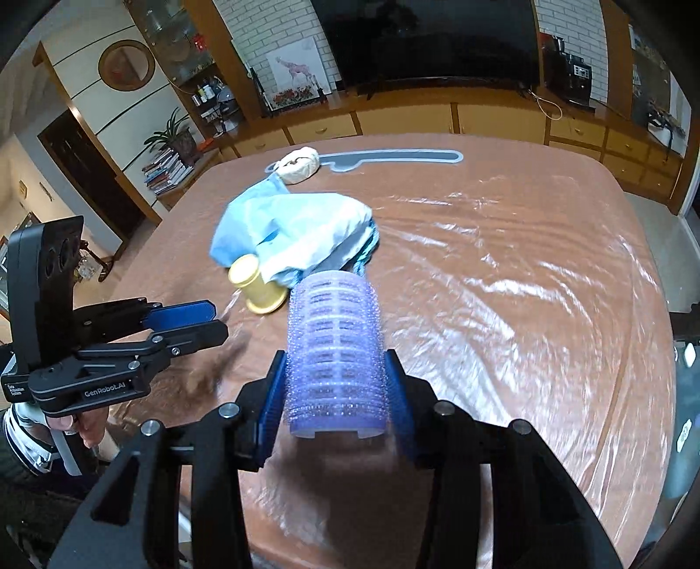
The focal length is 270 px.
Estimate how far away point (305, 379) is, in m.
0.10
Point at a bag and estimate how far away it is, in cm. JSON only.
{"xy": [298, 236], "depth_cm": 17.2}
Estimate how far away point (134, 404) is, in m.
0.20
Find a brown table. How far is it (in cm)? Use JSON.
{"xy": [525, 284], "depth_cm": 15.3}
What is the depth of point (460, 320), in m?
0.16
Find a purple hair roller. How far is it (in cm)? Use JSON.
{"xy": [335, 355], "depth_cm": 9.9}
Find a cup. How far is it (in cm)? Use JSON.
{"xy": [256, 286], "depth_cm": 17.8}
